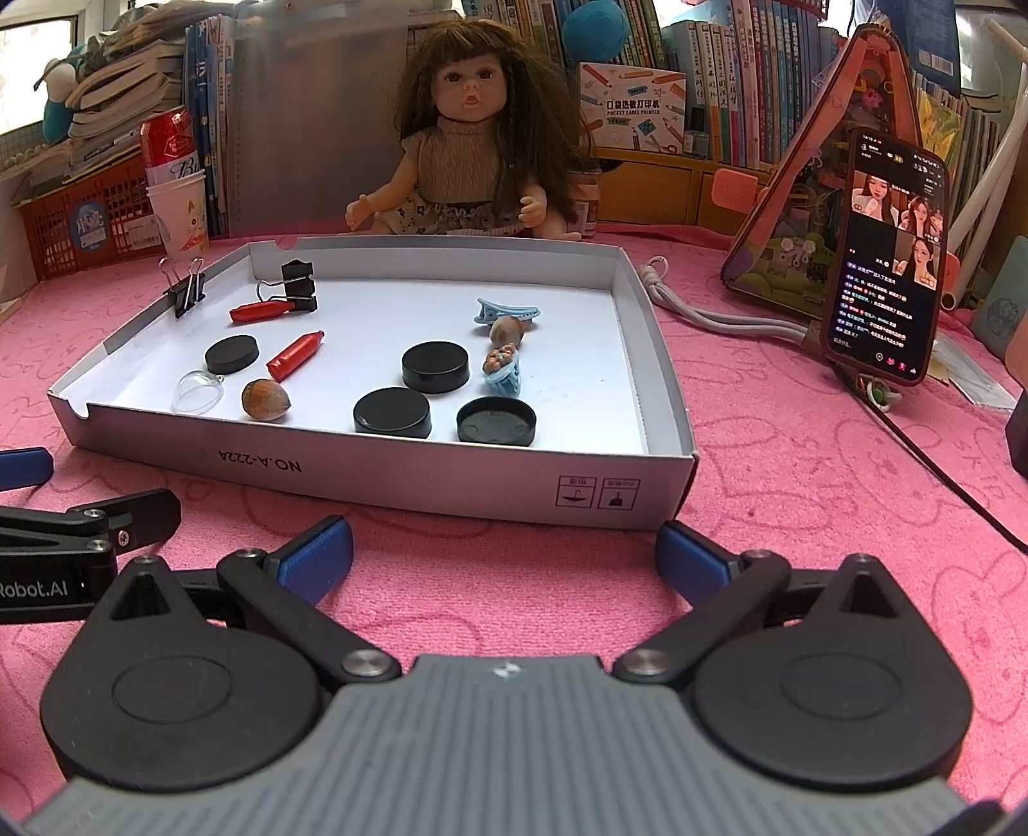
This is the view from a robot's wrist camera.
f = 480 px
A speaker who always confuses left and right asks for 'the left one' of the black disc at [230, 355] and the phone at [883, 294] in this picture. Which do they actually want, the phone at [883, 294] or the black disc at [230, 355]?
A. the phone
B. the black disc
A
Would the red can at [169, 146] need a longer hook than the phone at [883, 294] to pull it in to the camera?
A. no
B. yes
B
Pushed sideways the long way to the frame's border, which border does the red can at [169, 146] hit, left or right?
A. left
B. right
B
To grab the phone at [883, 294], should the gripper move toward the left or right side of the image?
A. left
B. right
B
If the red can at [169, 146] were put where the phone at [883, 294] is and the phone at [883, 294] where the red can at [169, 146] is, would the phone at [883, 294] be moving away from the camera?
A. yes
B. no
A
